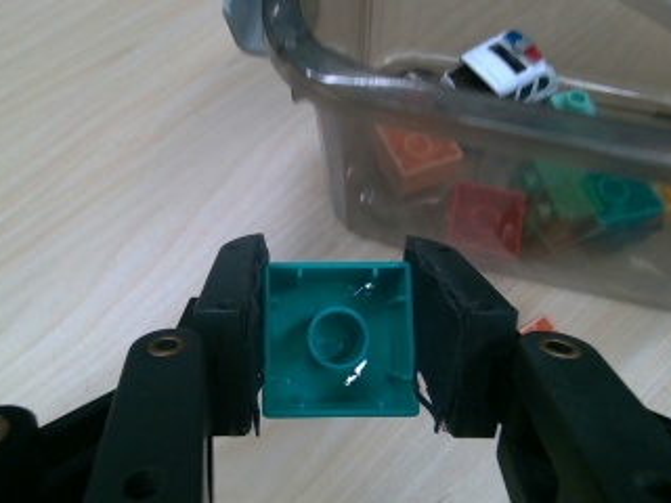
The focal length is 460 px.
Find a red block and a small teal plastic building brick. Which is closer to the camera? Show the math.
Red block: pixel (485, 219), depth ~ 21.2 cm
Small teal plastic building brick: pixel (340, 367), depth ~ 8.9 cm
Compare the depths: 8.9 < 21.2
Answer: small teal plastic building brick
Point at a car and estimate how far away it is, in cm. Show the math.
Pixel: (504, 68)
Edges: (462, 54), (555, 73)
Size in pixels = sqrt((555 - 462)**2 + (73 - 54)**2) = 95 px
Physical size ~ 4.7 cm
Depth = focal length * physical size / size in pixels = 460 * 4.7 / 95 = 22.8 cm
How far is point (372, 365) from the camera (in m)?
0.09
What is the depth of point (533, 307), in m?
0.22
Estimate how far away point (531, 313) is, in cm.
21.6
